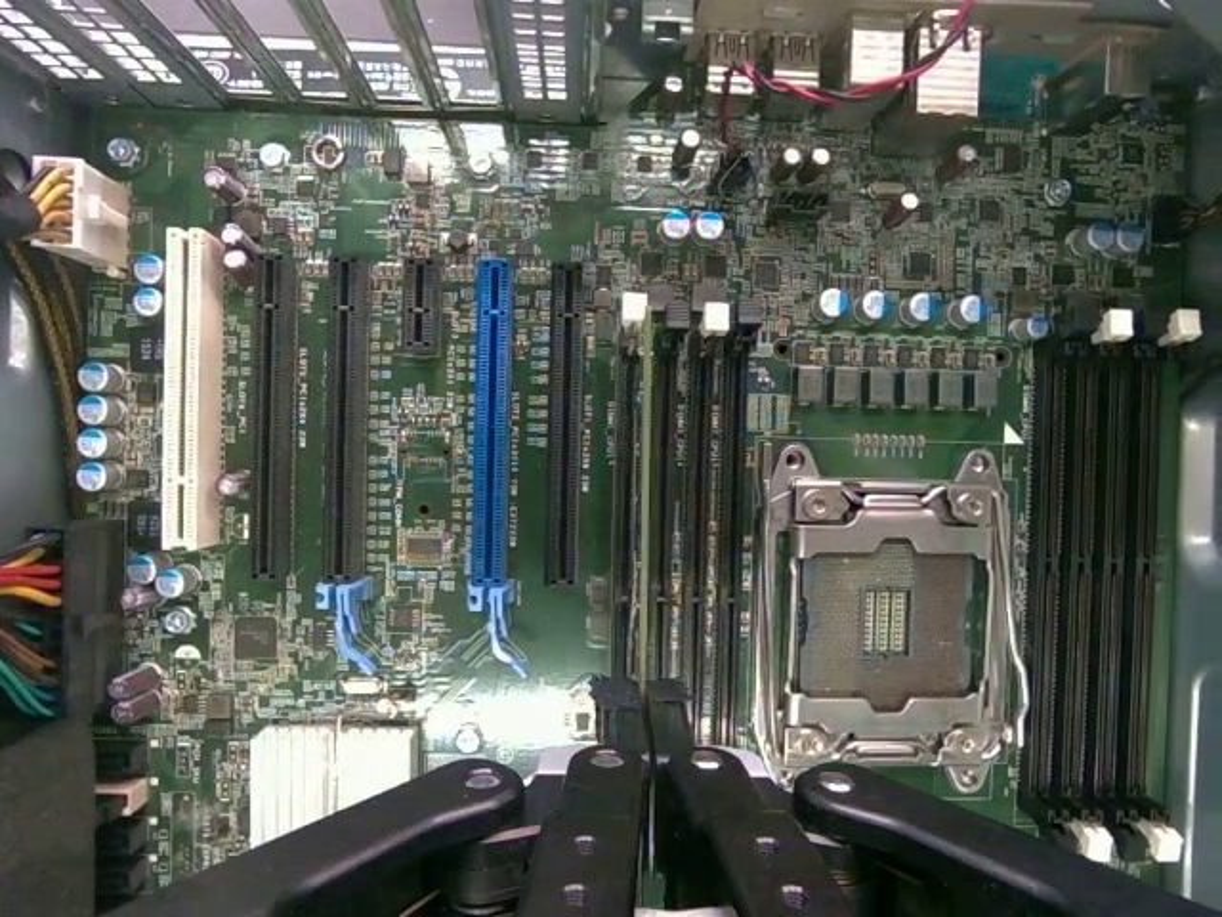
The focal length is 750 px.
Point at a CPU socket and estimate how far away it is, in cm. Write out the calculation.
Location: (888, 663)
Opposite edges: (887, 762), (896, 481)
Size in the image = √((896 - 887)² + (762 - 481)²) = 281 px
Physical size ≈ 8.3 cm
Distance = focal length × physical size / size in the image = 750 × 8.3 / 281 = 22.2 cm
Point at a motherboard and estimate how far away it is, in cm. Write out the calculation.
Location: (531, 415)
Opposite edges: (88, 499), (1171, 492)
Size in the image = √((1171 - 88)² + (499 - 492)²) = 1083 px
Physical size ≈ 32.1 cm
Distance = focal length × physical size / size in the image = 750 × 32.1 / 1083 = 22.2 cm
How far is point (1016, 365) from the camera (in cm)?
22.6
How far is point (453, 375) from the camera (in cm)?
21.8
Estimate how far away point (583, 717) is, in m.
0.221
